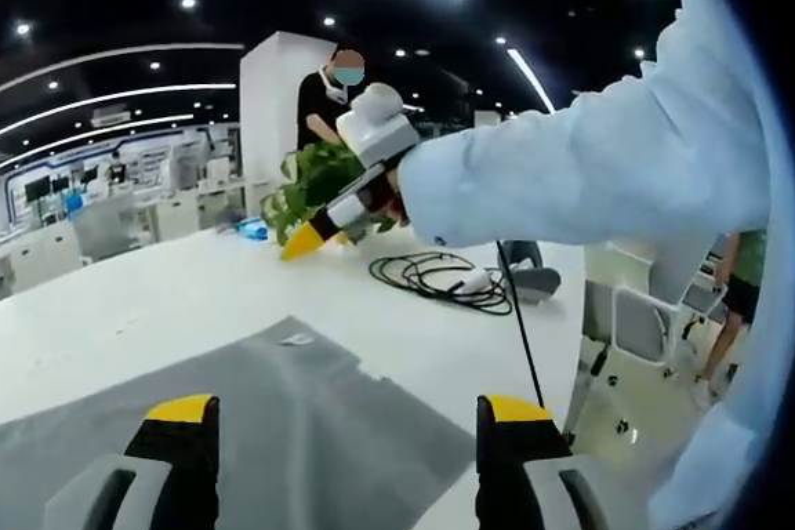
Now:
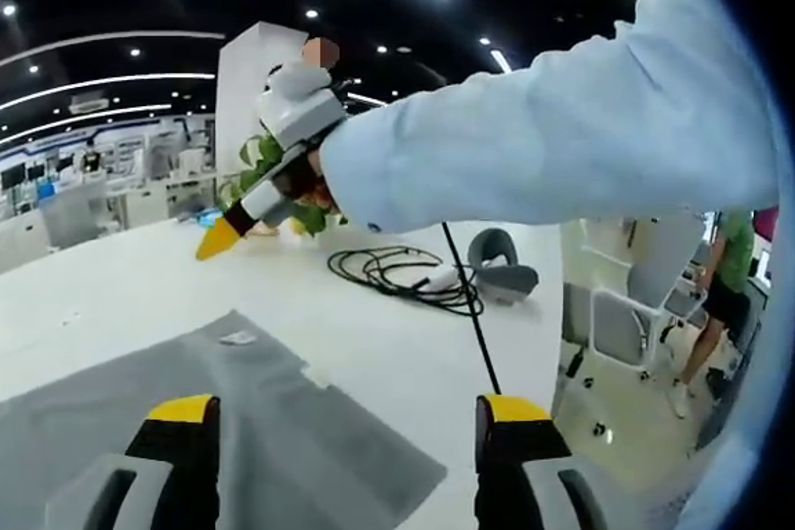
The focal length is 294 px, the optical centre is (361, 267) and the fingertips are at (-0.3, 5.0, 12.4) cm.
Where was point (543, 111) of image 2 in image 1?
[583, 150]
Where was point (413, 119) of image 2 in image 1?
[479, 150]
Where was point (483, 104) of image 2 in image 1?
[535, 141]
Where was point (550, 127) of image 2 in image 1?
[588, 164]
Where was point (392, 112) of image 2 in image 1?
[461, 142]
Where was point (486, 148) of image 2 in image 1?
[537, 179]
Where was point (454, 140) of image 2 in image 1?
[512, 171]
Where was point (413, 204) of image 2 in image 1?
[476, 224]
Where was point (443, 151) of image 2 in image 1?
[503, 179]
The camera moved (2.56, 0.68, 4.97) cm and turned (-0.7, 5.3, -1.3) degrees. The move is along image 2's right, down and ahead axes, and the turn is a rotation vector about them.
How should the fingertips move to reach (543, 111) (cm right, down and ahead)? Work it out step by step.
Match in image 1: (583, 150)
Lens distortion: too large to triangulate
Depth: about 13.4 cm
Right of the camera: about 11.1 cm
Down from the camera: about -9.5 cm
From the fingertips = (right, down, depth) - fingertips = (11.1, -9.5, 13.4) - (-0.3, 5.0, 12.4) = (11.4, -14.5, 1.0) cm
Between the fingers? no
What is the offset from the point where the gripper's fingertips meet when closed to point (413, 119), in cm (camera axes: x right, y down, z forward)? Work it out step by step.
Match in image 1: (479, 150)
Lens distortion: too large to triangulate
Depth: about 19.1 cm
Right of the camera: about 3.8 cm
Down from the camera: about -10.7 cm
From the fingertips = (right, down, depth) - fingertips = (3.8, -10.7, 19.1) - (-0.3, 5.0, 12.4) = (4.1, -15.7, 6.7) cm
Between the fingers? no
